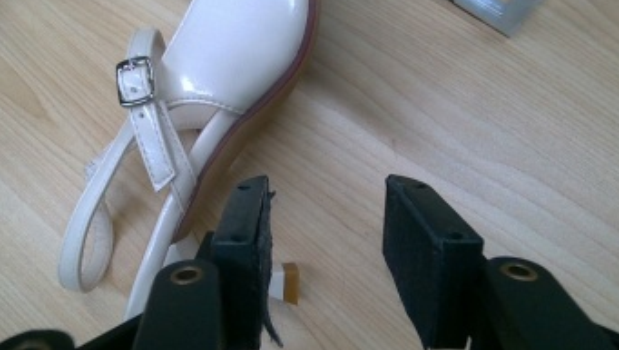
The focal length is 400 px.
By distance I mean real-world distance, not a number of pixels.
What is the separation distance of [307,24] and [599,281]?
173 mm

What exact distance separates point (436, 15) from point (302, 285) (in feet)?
0.522

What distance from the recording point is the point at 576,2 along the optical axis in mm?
215

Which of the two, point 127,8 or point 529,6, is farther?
point 127,8

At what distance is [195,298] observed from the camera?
0.063 meters

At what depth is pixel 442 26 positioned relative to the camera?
214 mm

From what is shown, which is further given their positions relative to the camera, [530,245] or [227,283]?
[530,245]

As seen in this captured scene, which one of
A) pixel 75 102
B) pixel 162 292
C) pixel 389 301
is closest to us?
pixel 162 292

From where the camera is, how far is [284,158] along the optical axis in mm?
199

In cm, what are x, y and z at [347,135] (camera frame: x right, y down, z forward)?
(1.9, -2.0, 20.1)

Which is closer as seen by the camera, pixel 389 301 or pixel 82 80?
pixel 389 301

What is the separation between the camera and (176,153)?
135mm

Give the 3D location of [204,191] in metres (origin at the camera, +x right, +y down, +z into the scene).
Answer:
(-0.041, 0.006, 0.152)

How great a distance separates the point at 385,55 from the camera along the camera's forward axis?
211mm

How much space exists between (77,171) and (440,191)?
185 mm

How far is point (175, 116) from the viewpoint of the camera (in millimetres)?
141

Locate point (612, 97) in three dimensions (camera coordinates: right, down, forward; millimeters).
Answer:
(152, -39, 203)

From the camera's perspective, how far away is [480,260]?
73 millimetres

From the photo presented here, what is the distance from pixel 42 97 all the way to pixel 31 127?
0.018 metres

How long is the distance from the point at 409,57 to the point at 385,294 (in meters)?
0.122

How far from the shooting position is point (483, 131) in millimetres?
200

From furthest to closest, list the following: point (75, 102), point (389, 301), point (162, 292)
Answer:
point (75, 102) > point (389, 301) > point (162, 292)

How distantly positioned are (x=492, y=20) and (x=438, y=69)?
0.038m
